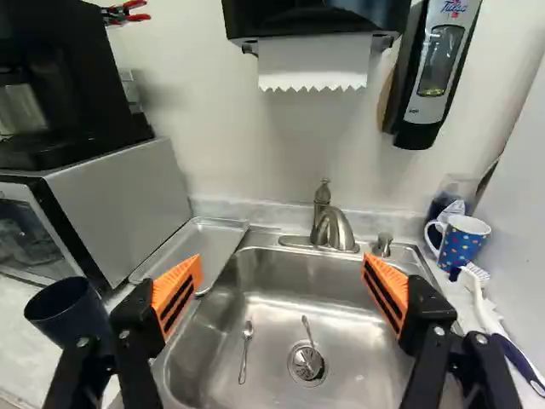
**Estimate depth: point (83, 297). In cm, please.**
31.6 centimetres

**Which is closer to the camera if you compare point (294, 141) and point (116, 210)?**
Point (116, 210)

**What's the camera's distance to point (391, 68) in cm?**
49.4 centimetres

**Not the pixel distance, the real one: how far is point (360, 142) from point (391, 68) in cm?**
18.4 centimetres

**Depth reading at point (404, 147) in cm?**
49.2 centimetres

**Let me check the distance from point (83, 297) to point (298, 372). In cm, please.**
52.4 centimetres

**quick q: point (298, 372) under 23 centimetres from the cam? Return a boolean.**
False

